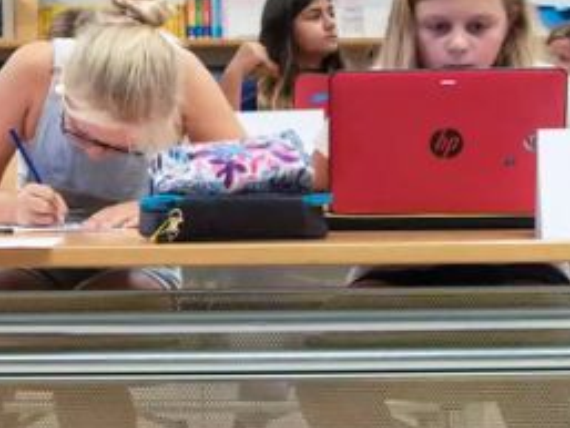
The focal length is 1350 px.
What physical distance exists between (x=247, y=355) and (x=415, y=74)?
366 millimetres

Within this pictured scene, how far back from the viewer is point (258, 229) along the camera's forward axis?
144 centimetres

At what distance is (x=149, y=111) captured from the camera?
1766 mm

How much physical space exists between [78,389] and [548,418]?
1.75 ft

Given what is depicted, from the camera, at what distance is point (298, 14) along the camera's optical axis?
3.01 metres

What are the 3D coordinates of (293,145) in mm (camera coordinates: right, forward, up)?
(8, 1530, 77)

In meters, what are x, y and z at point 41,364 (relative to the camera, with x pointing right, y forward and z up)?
(-0.28, 1.50, -0.17)

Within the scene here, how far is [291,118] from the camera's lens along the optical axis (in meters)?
2.38

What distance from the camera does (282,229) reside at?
4.72 ft

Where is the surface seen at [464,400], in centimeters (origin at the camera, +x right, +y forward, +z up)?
(20, 156, -21)

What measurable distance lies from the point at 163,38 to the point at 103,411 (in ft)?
1.82

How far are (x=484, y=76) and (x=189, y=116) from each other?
0.54 m

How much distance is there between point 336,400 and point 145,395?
0.71ft

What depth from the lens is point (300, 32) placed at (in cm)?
302

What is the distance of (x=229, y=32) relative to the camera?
6134 millimetres

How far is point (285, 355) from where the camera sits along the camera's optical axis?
1.52m

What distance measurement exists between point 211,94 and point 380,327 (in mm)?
570

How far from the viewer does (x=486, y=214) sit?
160 centimetres
